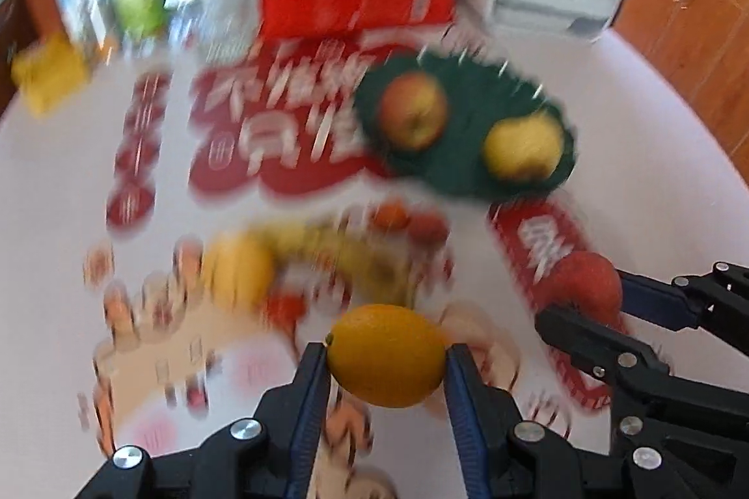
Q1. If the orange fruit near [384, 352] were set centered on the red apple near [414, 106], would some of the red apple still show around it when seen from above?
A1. yes

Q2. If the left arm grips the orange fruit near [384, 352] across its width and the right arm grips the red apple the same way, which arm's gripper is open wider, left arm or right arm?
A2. right arm

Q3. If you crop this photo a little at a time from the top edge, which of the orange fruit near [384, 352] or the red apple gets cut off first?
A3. the red apple

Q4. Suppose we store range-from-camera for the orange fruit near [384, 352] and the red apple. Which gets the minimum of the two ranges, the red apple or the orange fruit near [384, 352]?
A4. the orange fruit

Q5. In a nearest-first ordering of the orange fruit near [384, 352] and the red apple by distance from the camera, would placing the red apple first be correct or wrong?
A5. wrong

